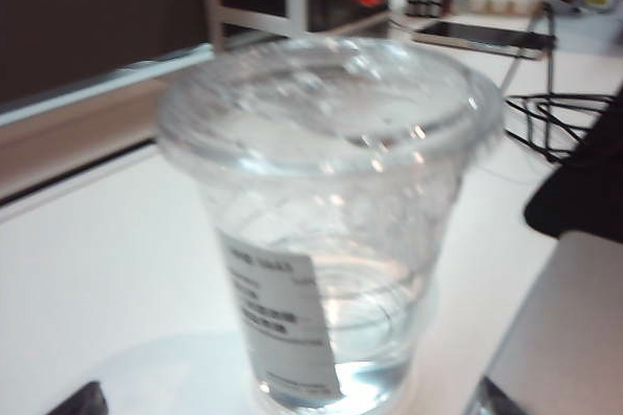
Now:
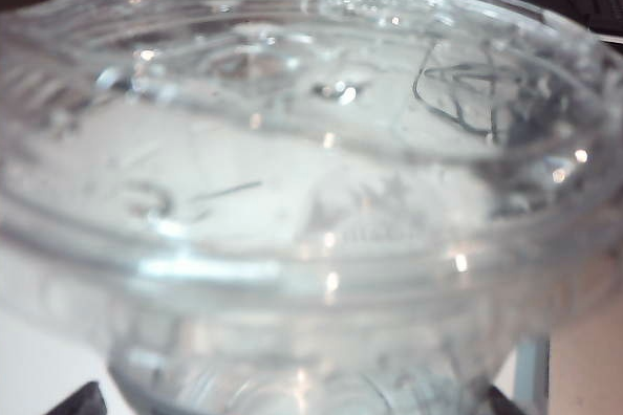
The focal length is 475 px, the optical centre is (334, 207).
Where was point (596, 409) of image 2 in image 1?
[548, 354]
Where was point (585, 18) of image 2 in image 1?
out of view
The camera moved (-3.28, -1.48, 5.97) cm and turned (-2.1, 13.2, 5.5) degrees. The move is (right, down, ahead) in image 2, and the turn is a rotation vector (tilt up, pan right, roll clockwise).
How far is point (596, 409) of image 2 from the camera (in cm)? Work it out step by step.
In image 1: (548, 354)
Lens distortion: small
With the camera's turn undone = (548, 354) rotated by (2.1, -13.2, -5.5) degrees = (436, 311)
Parallax in x = 436 − 596 = -160 px
Pixels from centre = 436 − 334 = 102 px
Depth = (focal length × move right − pixels from centre × move ahead) / parallax = (475 × (-3.28) − 102 × 5.97) / (-160) = (-1558 − 608.94) / (-160) = -2166.94 / (-160) = 13.5 cm
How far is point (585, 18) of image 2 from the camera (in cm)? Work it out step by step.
In image 1: out of view, so can't triangulate
Depth by eye ≈ 52.6 cm
